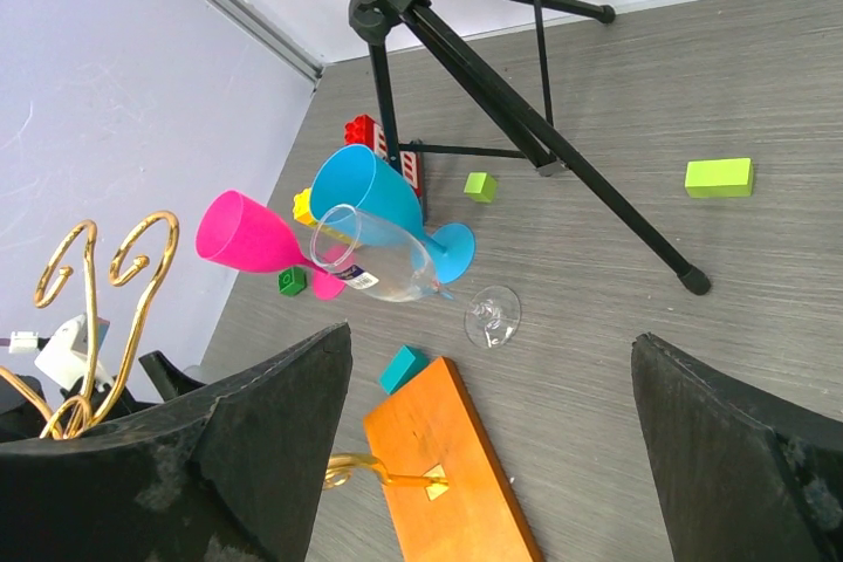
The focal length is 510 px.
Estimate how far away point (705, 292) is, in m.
0.418
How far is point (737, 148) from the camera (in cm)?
44.7
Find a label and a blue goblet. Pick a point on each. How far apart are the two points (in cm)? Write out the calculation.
Label: pixel (350, 275), depth ≈ 35.8 cm
Blue goblet: pixel (392, 199), depth ≈ 46.0 cm
Gap in the image plane ≈ 7.1 cm
Depth gap = 46.0 - 35.8 = 10.2 cm
Distance = √(gap in the image plane² + depth gap²) = √(7.1² + 10.2²) = 12.4 cm
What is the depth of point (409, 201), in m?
0.482
